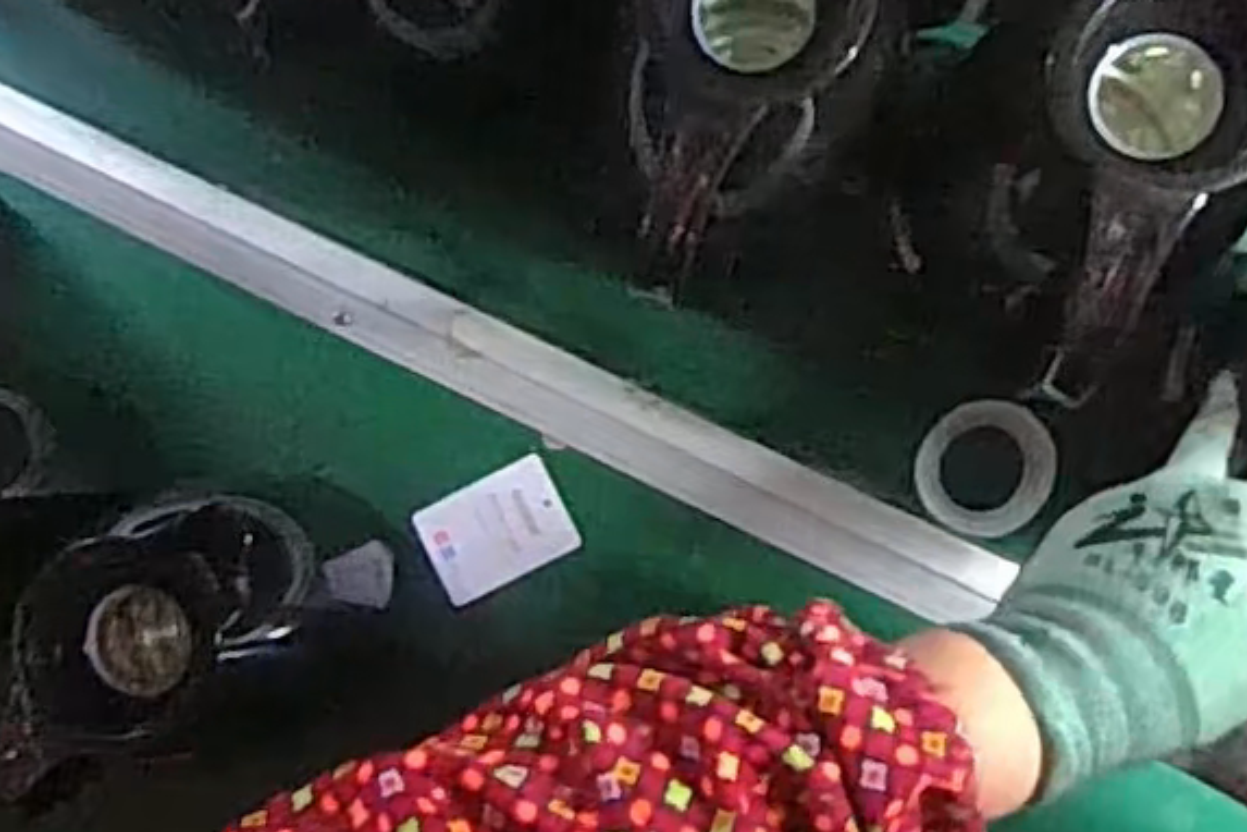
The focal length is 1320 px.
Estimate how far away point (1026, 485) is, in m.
0.587
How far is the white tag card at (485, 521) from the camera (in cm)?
63.1
